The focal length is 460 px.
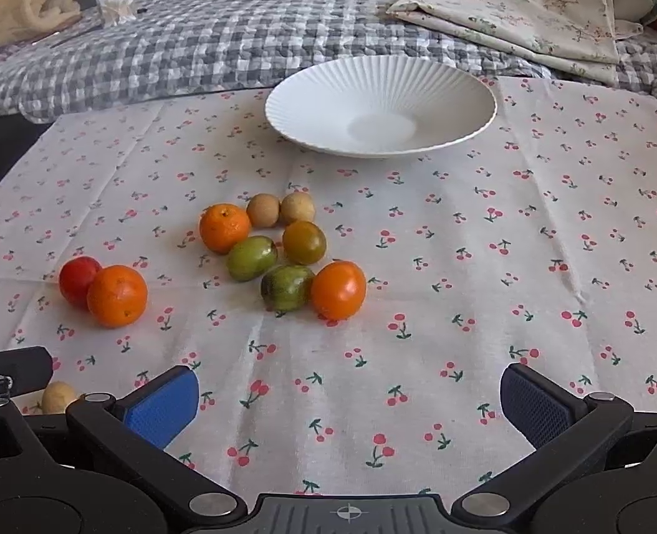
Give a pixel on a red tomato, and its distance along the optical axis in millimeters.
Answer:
(79, 279), 303 millimeters

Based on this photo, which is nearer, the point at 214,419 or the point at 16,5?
the point at 214,419

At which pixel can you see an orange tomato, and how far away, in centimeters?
(339, 289), 27.9 centimeters

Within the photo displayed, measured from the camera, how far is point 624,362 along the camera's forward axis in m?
0.24

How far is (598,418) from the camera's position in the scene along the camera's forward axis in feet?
0.25

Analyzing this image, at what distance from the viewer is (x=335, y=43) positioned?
1.731 feet

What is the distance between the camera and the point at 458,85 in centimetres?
44.4

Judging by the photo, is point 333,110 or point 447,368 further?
point 333,110

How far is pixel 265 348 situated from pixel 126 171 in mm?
284

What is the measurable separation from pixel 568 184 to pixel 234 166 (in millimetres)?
307

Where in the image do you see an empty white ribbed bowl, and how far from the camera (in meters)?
(381,106), 0.469 meters

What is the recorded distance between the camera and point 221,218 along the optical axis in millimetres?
329

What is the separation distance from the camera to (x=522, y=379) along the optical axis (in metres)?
0.11

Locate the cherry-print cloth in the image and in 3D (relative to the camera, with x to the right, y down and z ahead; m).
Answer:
(567, 262), at (0.171, -0.003, 0.303)

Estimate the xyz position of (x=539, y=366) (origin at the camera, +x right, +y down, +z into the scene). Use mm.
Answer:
(122, 59, 248)

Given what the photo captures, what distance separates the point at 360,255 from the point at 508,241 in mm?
111

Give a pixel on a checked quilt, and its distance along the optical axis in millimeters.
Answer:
(224, 32), 555 millimeters

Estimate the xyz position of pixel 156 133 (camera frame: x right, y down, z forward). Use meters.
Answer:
(-0.201, -0.153, 0.498)

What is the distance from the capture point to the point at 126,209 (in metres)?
0.40

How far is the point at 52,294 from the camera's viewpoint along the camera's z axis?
32.8 centimetres

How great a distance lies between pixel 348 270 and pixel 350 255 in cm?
4.6

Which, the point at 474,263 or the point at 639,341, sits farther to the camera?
the point at 474,263
